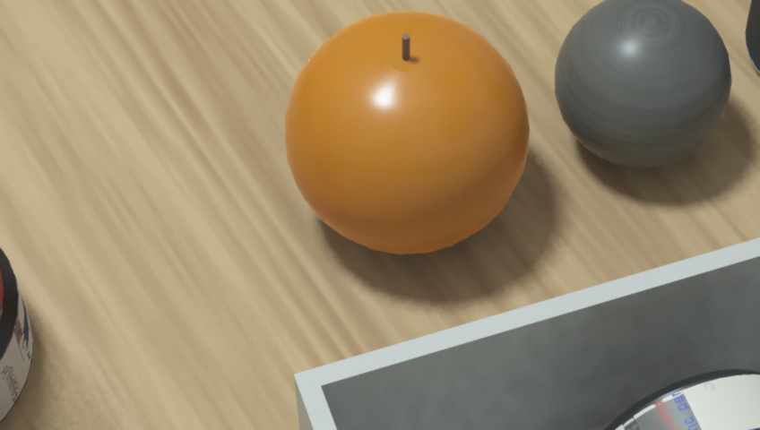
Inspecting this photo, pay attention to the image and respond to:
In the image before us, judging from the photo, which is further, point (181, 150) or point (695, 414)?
point (181, 150)

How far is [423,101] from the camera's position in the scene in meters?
0.569

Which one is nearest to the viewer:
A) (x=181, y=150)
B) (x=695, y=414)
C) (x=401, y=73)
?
(x=695, y=414)

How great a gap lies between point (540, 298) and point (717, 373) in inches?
4.13

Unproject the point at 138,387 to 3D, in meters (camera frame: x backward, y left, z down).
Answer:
(-0.594, 0.077, 0.055)

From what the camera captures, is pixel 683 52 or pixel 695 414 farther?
pixel 683 52

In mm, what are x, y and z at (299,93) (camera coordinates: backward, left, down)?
(-591, 26, -39)

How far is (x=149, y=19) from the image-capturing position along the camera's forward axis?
0.688 m

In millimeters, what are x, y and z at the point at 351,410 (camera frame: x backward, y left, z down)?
(-522, 8, 55)

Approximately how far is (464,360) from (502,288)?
97mm

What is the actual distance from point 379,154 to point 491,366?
0.081 metres

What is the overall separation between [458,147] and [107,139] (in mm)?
147

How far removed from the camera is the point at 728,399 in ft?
1.666

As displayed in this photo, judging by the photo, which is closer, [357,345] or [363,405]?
[363,405]

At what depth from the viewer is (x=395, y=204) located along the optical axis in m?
0.575

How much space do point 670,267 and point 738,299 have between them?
30 mm

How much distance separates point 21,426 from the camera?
1.922 feet

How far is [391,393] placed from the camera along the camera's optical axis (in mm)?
522

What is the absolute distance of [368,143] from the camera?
570 mm

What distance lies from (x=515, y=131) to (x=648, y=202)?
72 mm

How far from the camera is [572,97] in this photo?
61.3 cm

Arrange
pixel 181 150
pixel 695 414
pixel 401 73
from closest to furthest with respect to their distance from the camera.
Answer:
pixel 695 414 → pixel 401 73 → pixel 181 150

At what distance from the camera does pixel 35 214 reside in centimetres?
63.5
